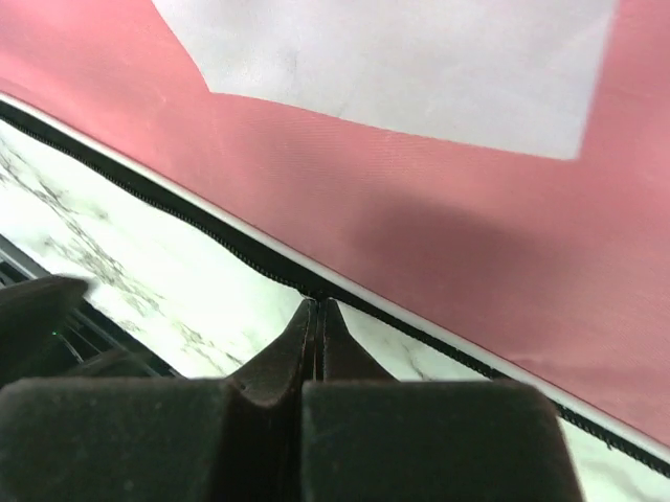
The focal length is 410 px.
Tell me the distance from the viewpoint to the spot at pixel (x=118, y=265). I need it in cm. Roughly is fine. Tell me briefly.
24 cm.
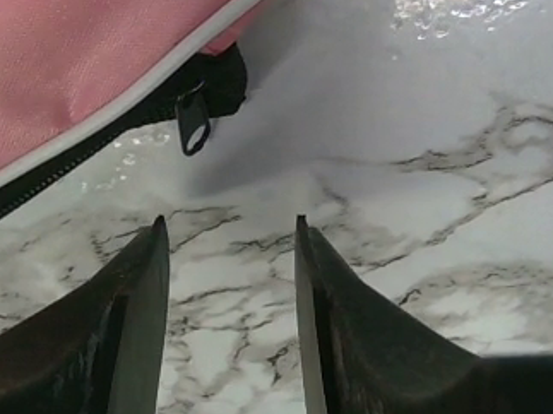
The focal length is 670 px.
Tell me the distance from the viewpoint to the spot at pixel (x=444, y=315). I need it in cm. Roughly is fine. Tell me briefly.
18 cm.
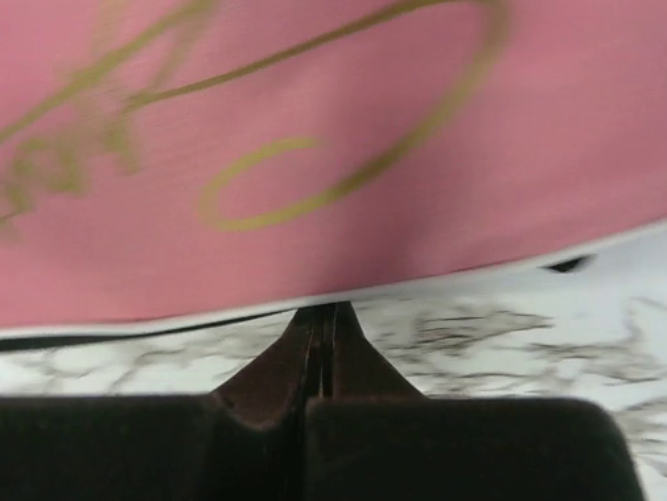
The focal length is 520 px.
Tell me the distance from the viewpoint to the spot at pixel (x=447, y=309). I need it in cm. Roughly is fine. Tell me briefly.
15 cm.
